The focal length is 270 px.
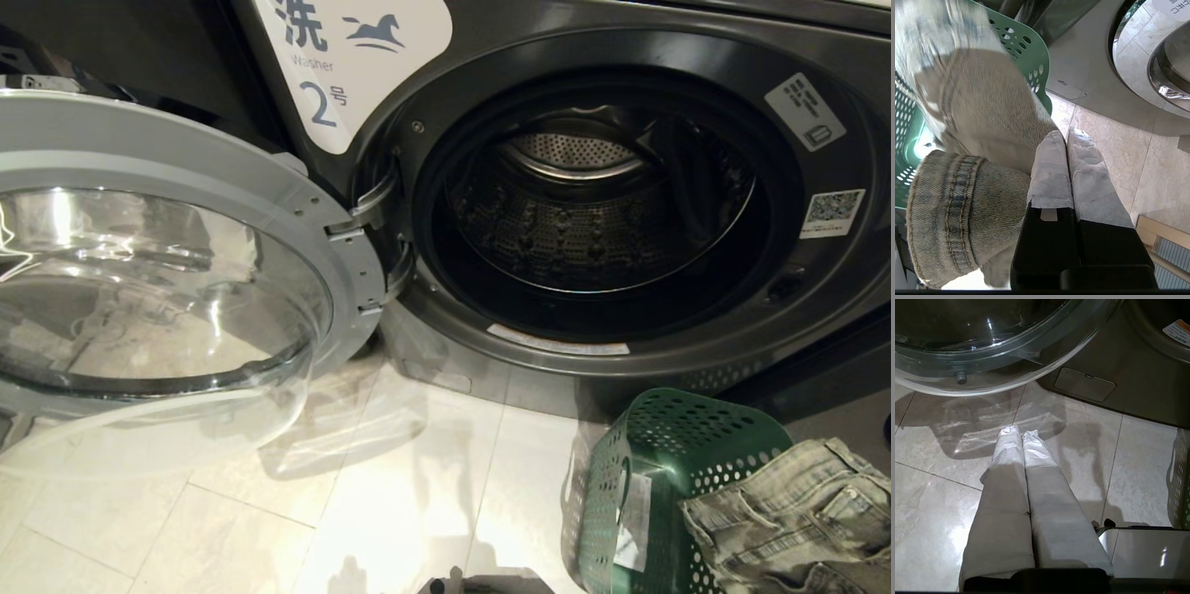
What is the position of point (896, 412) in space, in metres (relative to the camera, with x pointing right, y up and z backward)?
(-0.480, 0.113, -0.827)

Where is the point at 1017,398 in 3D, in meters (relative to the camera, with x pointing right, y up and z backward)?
(-0.088, 0.164, -0.923)

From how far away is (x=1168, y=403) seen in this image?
866mm

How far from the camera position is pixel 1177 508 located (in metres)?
0.895

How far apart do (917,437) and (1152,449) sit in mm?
764

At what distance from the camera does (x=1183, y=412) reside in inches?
35.45

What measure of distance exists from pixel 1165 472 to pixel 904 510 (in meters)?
0.817

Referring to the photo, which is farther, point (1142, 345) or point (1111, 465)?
point (1111, 465)

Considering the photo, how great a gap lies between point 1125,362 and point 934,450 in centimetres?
59.7

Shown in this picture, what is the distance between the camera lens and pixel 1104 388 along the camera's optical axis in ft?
2.812

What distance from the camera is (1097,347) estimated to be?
0.713 m

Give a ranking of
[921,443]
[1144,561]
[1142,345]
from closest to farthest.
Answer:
[1144,561] < [1142,345] < [921,443]

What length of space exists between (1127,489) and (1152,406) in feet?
0.870

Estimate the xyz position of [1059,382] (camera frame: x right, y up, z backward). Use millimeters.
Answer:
(49, 202, -884)

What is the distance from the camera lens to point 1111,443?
931 millimetres

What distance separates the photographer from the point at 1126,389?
837 millimetres

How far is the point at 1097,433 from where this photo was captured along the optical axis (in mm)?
935

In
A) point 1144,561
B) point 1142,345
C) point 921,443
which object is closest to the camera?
point 1144,561

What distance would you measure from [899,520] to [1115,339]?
75.0 cm

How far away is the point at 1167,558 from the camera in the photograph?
0.573 meters

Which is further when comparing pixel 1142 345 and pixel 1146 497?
pixel 1146 497

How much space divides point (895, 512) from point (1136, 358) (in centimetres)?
77.9

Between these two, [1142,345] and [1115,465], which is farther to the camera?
[1115,465]
